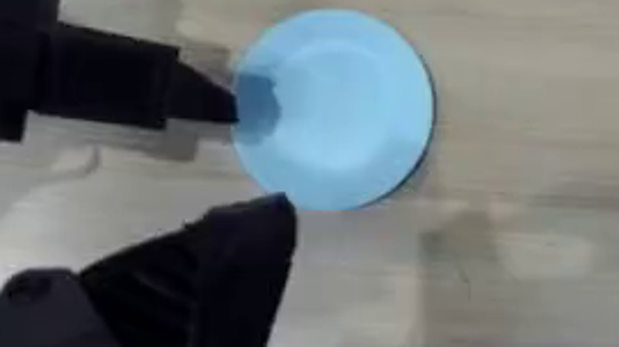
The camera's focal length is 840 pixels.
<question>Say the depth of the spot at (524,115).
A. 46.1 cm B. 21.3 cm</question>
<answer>A.</answer>
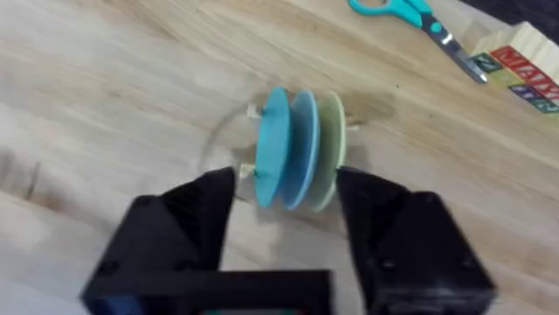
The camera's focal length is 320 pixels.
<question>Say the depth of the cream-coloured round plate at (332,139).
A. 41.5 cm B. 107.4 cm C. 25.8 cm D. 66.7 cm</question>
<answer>C.</answer>
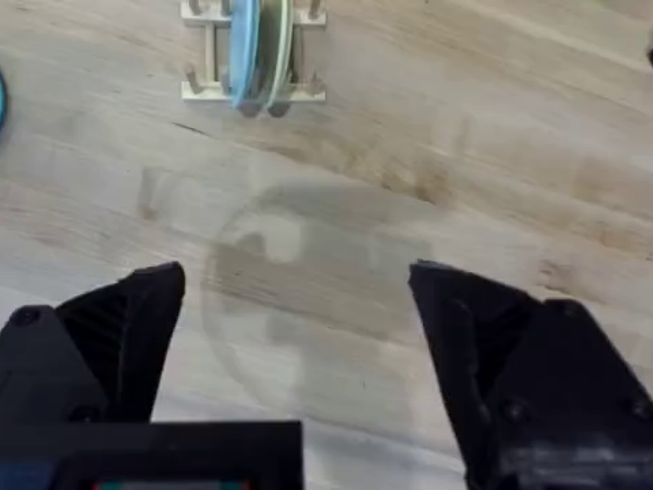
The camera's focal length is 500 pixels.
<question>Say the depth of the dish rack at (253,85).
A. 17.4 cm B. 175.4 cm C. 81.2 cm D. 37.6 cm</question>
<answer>D.</answer>
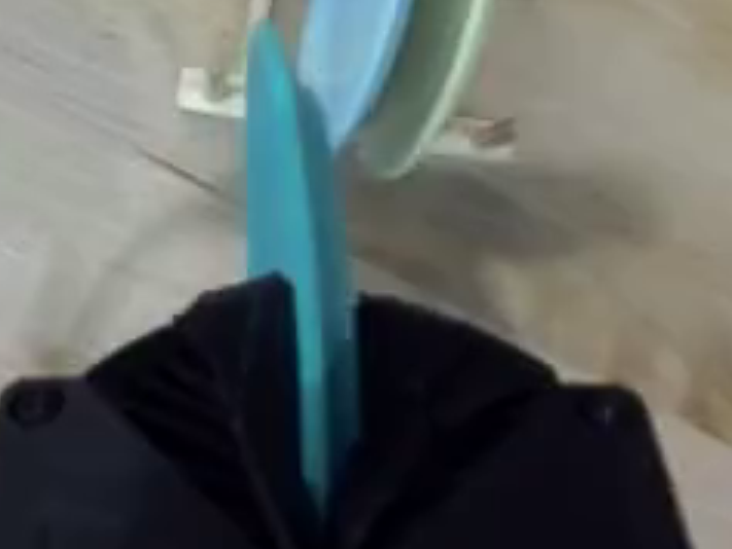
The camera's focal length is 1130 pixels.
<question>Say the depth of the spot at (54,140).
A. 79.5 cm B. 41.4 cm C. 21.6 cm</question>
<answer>B.</answer>
